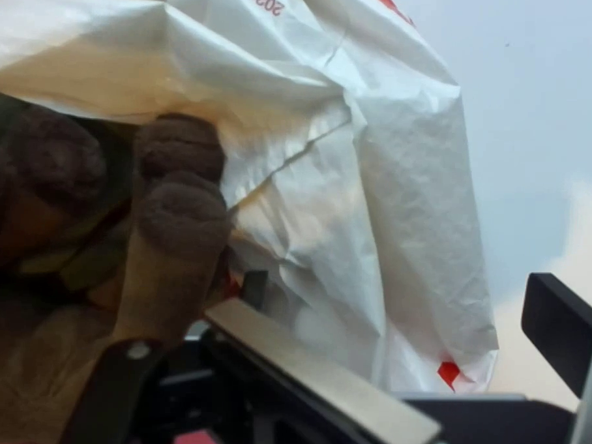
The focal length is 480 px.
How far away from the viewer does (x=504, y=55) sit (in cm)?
21.9

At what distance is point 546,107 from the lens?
0.722ft

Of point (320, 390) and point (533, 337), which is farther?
point (533, 337)

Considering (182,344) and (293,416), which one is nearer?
(293,416)

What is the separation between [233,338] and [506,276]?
0.586 ft

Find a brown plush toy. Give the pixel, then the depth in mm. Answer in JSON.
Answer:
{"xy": [169, 245], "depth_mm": 131}

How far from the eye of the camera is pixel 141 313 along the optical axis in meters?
0.14

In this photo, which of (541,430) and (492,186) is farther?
(492,186)

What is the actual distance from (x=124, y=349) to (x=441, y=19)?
0.647 ft

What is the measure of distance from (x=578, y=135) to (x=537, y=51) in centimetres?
4.4

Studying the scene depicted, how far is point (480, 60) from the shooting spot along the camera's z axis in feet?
0.72

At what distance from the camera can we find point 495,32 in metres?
0.22

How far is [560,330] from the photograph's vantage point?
139mm

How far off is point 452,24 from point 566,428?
0.19m

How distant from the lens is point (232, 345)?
0.11 meters

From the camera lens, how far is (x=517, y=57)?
0.22m

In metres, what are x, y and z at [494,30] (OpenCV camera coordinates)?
(0.091, -0.088, 0.217)

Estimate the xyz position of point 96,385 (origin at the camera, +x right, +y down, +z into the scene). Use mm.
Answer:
(-38, 31, 93)
